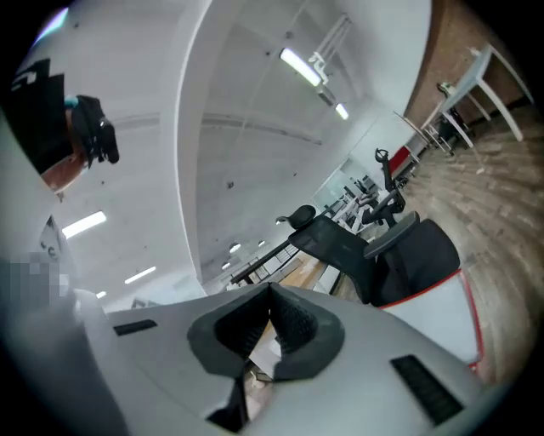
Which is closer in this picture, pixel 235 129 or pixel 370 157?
pixel 235 129

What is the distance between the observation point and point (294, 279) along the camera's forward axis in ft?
2.33

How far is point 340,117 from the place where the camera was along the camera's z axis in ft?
13.38

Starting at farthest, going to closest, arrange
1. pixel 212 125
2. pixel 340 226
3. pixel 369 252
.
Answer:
pixel 212 125
pixel 340 226
pixel 369 252

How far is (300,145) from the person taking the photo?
14.083 ft

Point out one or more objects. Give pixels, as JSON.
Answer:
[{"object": "lid", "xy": [436, 313]}]

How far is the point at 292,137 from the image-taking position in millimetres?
3686

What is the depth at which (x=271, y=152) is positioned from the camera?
3.66m

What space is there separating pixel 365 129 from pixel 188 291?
30.449ft

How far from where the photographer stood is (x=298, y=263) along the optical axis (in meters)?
0.98

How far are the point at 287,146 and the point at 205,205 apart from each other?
324.7 centimetres

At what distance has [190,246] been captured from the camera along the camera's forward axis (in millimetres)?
2486

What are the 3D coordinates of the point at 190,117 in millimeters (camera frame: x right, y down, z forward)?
(-654, -836, 778)

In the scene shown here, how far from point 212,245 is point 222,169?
12.793 feet

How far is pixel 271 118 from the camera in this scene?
2.65 m

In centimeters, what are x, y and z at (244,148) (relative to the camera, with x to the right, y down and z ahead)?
(-67.4, -180.7, 294.1)

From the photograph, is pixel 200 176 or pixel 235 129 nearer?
pixel 235 129

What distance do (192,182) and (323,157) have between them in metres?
5.78
